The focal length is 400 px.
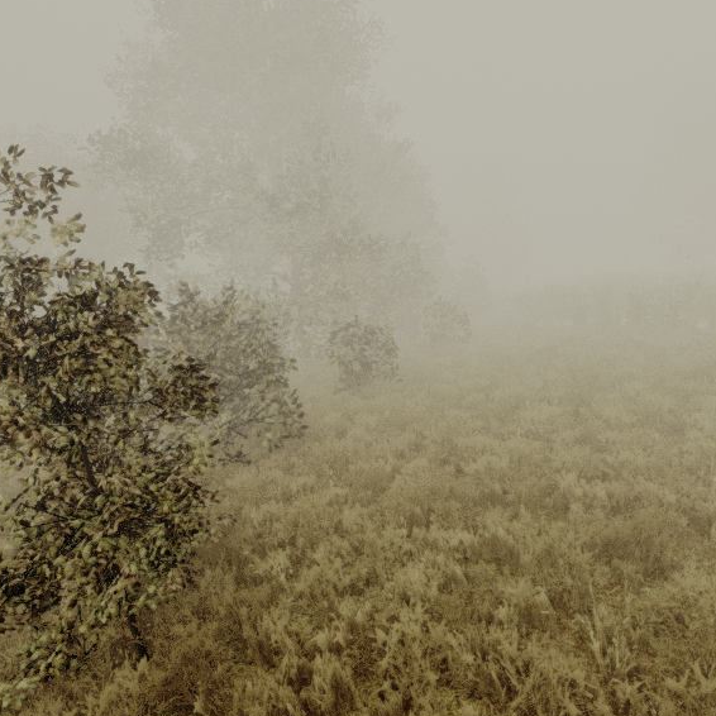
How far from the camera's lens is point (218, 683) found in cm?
338

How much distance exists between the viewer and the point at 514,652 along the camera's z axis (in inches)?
118

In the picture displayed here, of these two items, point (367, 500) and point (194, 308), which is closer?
point (367, 500)

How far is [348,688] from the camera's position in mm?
3186

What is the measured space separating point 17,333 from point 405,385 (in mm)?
10618

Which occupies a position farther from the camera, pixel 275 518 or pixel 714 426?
pixel 714 426

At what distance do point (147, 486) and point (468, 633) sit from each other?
2.83m

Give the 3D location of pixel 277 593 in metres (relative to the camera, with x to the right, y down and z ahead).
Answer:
(-0.90, 2.64, 4.42)

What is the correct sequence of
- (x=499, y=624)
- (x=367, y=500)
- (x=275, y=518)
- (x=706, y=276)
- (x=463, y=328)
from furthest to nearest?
1. (x=706, y=276)
2. (x=463, y=328)
3. (x=367, y=500)
4. (x=275, y=518)
5. (x=499, y=624)

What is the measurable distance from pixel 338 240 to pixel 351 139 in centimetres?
813

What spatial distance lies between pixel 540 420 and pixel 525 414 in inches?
11.3

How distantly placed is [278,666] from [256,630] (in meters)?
0.57

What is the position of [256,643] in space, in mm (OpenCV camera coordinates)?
(-944, 2637, 3639)

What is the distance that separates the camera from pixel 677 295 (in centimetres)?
1708

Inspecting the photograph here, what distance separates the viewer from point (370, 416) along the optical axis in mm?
9034

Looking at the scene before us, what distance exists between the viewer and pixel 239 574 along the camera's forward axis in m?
4.72

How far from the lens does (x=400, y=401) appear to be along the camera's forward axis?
1089cm

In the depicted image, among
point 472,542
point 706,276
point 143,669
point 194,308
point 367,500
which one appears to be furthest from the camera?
point 706,276

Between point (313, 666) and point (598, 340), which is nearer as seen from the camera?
point (313, 666)

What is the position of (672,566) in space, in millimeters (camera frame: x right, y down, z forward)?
(3160, 2107, 4188)

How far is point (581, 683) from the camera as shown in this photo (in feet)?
8.73
